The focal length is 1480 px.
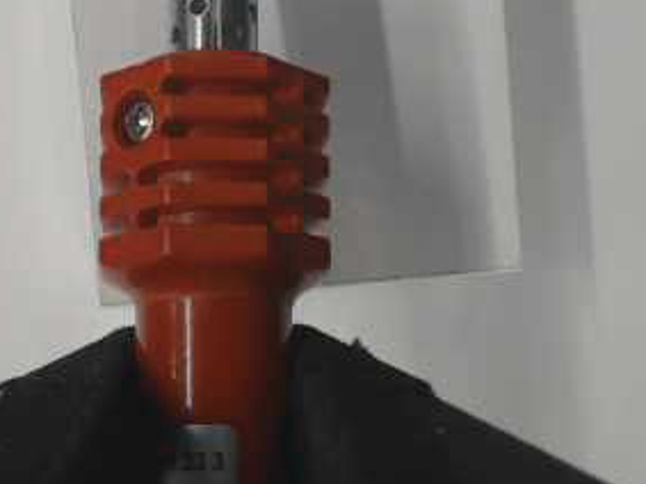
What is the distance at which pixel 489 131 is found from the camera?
191 millimetres

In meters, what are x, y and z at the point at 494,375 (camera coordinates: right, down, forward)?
(0.024, 0.019, 0.208)

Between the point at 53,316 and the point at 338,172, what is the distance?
45 mm

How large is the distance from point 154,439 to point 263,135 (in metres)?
0.032

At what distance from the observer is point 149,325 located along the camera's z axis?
0.149 metres

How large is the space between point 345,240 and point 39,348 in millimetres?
46

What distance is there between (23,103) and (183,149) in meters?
0.064

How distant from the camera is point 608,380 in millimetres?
210

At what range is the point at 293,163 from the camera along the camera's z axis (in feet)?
0.500

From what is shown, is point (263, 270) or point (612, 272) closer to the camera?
point (263, 270)

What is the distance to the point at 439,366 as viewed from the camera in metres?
0.207

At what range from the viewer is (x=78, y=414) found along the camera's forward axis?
0.375ft

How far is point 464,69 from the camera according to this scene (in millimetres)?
190

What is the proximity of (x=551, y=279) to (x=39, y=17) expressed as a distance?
0.260 ft

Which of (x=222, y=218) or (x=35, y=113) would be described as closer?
(x=222, y=218)

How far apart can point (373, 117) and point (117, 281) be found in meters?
0.050

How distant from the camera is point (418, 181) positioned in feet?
0.621

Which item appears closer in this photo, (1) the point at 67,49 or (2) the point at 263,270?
(2) the point at 263,270

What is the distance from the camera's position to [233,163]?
14.6 cm

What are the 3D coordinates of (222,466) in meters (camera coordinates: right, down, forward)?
(-0.010, 0.022, 0.143)

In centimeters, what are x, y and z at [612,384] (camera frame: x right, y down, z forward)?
(4.0, 2.0, 21.0)
